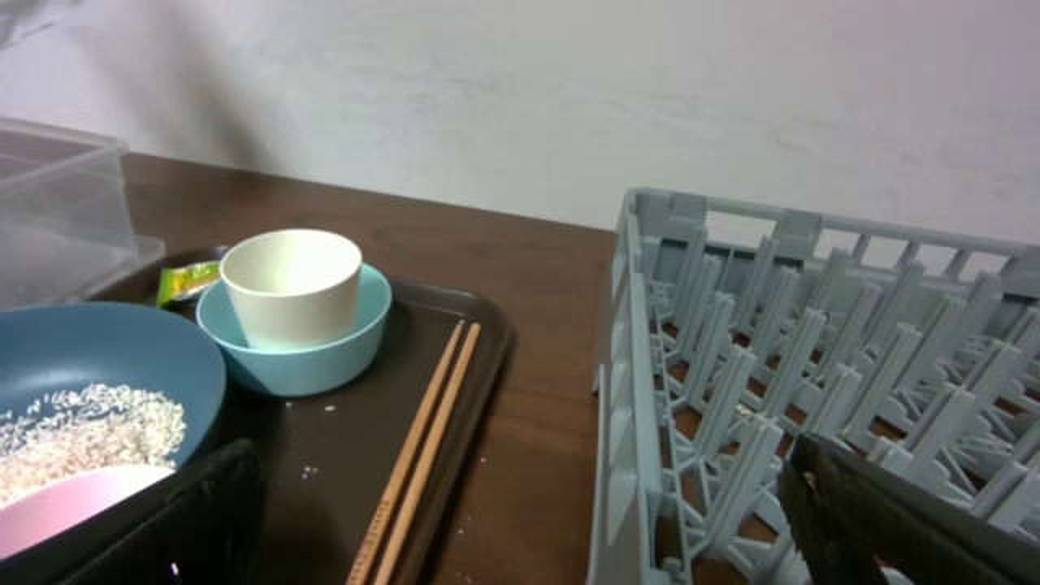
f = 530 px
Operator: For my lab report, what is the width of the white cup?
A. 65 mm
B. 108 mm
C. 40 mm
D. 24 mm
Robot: A
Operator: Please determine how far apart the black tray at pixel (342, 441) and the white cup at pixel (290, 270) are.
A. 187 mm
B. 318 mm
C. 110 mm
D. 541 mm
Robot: C
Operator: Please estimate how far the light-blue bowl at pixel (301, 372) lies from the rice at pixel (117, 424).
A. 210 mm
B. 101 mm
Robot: B
